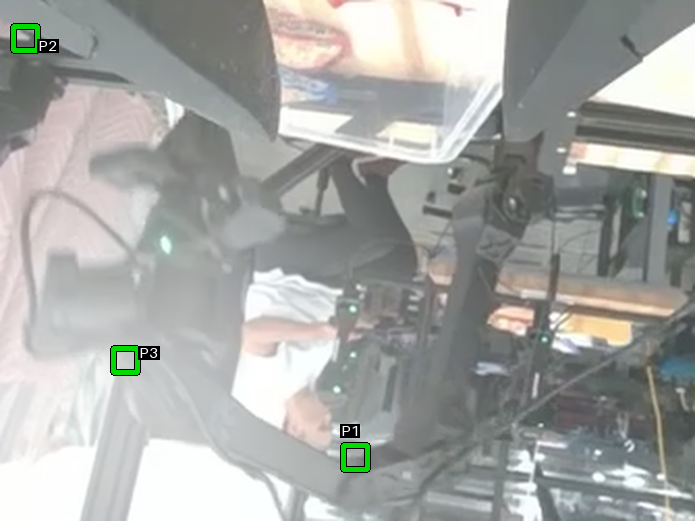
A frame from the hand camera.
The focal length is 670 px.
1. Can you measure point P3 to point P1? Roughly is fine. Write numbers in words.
Twenty-two centimetres.
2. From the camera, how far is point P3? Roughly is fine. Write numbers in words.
Fifty-seven centimetres.
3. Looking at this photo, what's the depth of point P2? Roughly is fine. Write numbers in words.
Eighty-nine centimetres.
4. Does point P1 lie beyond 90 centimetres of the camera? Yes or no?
No.
